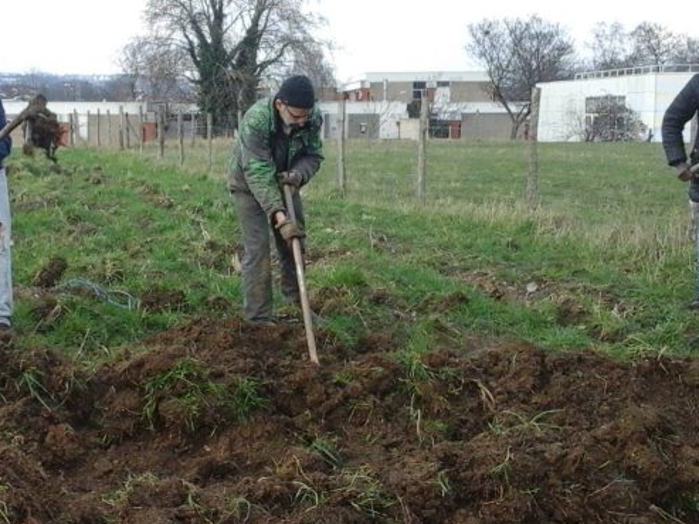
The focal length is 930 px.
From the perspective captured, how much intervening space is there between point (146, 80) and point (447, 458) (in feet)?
155

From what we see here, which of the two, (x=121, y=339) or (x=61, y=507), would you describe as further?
(x=121, y=339)

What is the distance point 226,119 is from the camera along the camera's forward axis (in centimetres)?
4694

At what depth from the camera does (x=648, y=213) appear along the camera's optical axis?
43.8 feet

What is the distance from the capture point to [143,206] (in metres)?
11.8

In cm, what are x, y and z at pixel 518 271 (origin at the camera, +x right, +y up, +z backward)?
(144, -8, -824)

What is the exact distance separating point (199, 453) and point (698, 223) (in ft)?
16.6

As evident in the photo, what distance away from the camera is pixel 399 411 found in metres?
4.54

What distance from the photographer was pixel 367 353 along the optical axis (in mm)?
5327

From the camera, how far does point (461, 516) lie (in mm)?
3515

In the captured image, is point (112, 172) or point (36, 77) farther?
point (36, 77)

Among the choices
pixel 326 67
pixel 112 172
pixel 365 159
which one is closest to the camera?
pixel 112 172

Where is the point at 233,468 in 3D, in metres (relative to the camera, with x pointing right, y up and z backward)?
(-0.50, -0.87, -3.92)

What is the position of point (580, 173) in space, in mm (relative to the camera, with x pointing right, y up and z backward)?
(5379, 2097, -22571)

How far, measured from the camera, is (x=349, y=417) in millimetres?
4490

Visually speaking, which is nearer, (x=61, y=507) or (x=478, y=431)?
(x=61, y=507)

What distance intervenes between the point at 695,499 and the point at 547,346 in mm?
2115

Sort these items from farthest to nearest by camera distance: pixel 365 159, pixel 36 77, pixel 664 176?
pixel 36 77, pixel 365 159, pixel 664 176

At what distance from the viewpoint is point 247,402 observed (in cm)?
446

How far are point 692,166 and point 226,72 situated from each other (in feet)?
130

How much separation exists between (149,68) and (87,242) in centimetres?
3833

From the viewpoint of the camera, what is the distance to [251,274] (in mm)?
5822

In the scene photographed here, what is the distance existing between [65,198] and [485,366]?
8309mm
